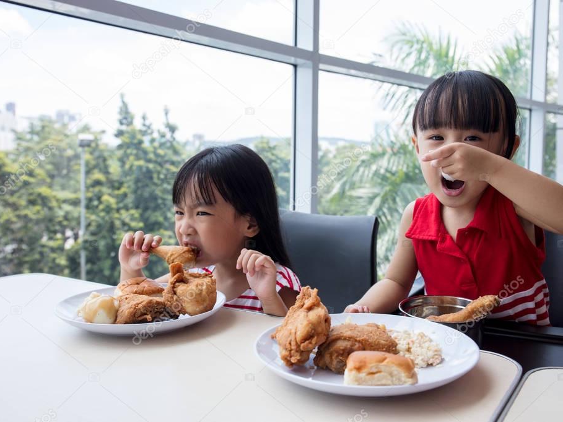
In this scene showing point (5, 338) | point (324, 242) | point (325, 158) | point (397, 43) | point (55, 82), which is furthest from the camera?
point (397, 43)

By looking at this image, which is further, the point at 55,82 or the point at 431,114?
the point at 55,82

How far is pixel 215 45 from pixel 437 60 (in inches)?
76.3

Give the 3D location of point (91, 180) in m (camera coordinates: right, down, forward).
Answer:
(-0.95, -0.15, 2.39)

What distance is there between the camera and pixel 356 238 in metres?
1.44

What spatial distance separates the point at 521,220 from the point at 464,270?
215mm

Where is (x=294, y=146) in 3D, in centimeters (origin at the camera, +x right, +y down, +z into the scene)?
(7, -34, 246)

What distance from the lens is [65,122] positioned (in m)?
2.17

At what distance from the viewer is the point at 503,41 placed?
385cm

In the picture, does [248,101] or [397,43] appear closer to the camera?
[248,101]

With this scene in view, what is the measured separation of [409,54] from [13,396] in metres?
3.03

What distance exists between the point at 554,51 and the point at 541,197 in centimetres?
396

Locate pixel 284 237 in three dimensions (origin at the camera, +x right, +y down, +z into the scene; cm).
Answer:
(1, 9, 161)

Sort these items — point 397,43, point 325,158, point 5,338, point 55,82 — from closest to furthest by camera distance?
point 5,338
point 55,82
point 325,158
point 397,43

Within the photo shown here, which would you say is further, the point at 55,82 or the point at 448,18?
the point at 448,18

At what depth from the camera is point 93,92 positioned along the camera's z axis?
203 cm

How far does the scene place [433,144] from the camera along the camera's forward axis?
4.10 ft

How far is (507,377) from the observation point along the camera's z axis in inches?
25.7

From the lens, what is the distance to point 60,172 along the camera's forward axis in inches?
90.6

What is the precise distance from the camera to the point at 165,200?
2.45 metres

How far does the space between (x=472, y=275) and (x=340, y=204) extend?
5.29ft

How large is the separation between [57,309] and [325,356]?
58 centimetres

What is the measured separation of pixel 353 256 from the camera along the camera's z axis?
1437mm
